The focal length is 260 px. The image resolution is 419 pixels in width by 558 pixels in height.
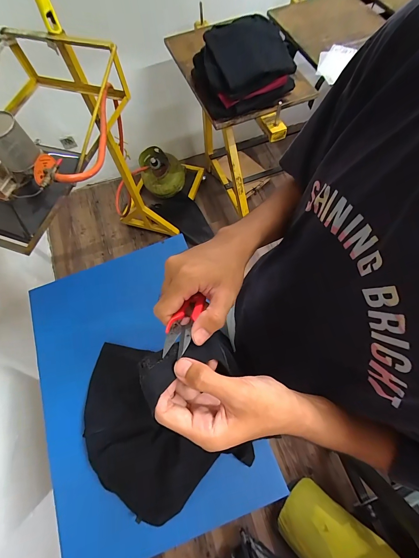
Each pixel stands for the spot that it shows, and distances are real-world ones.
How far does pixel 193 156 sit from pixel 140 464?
1941mm

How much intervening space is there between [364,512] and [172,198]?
1776mm

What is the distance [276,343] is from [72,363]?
688mm

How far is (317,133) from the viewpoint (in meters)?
0.324

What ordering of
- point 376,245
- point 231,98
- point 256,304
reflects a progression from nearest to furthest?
point 376,245
point 256,304
point 231,98

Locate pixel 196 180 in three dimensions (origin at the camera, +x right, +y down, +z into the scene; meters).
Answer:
(-0.082, -0.635, 1.701)

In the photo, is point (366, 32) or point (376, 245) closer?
point (376, 245)

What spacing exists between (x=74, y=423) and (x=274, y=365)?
69.1cm

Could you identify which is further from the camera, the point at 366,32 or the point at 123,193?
the point at 123,193

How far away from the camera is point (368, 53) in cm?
23.2

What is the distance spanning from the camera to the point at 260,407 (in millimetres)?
206

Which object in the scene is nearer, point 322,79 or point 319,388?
point 319,388

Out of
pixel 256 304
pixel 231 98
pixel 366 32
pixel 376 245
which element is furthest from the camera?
pixel 366 32

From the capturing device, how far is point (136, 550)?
554 millimetres

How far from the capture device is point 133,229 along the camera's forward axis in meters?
1.744

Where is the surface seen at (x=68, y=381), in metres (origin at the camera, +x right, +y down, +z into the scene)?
(-0.420, 0.306, 0.784)

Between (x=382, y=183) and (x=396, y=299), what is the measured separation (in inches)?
3.82

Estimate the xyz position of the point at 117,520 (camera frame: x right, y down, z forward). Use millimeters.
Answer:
(-214, 563, 611)

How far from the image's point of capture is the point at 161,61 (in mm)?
1364

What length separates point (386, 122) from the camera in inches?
8.50

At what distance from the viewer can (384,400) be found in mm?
239

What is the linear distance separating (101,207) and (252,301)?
1741 millimetres

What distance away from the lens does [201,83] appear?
91.1 cm
